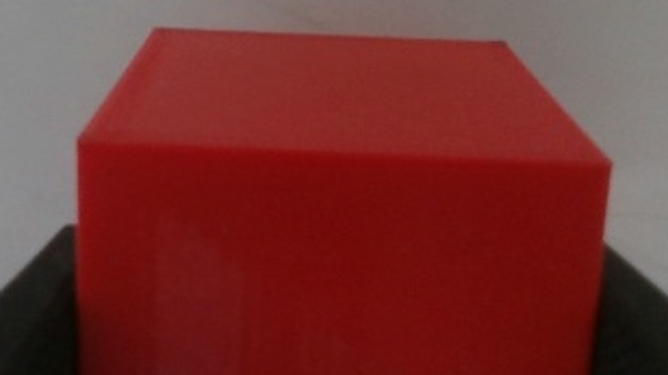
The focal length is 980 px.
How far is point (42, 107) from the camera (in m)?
0.17
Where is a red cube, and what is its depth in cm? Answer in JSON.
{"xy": [337, 222], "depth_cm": 9.5}
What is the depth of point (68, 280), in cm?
10.2
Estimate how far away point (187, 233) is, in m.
0.10
